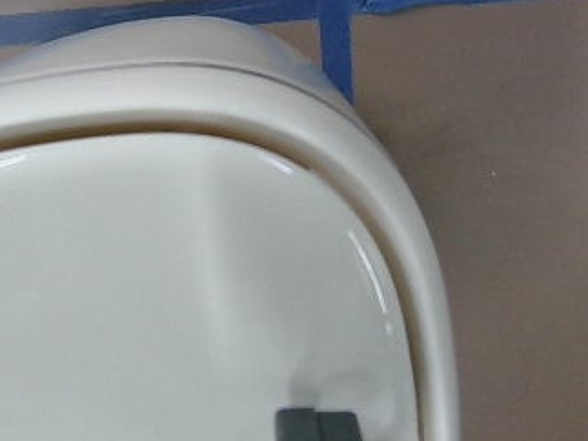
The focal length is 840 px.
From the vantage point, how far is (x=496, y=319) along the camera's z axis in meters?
0.310

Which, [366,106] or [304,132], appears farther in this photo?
[366,106]

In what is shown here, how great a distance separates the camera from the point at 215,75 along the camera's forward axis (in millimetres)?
145

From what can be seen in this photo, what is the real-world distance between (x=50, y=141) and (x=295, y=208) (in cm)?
4.3

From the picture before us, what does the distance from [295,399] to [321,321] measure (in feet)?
0.054

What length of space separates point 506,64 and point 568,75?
2.1 cm

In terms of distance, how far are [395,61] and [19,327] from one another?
0.541 ft

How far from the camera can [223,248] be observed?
14.7cm

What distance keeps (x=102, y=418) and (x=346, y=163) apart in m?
0.065

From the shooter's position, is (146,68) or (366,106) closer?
(146,68)

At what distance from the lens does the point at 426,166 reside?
0.287 meters

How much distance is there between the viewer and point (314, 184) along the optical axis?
14.5 cm

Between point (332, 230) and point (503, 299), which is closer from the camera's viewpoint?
point (332, 230)

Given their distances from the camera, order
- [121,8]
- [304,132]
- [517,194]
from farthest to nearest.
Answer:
[517,194]
[121,8]
[304,132]

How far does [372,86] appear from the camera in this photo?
0.276 meters

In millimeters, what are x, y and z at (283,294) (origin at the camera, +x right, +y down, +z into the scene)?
(-2, 13, 151)

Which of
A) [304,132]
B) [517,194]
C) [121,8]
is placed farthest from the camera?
[517,194]

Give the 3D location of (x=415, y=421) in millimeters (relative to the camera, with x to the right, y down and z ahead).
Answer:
(23, 37, 162)

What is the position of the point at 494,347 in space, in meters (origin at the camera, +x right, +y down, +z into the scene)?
(0.073, 0.046, 0.314)

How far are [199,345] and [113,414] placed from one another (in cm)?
2.1

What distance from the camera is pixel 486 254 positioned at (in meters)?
0.300

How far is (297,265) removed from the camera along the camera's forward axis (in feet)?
0.489

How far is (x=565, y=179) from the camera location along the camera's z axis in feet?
0.957
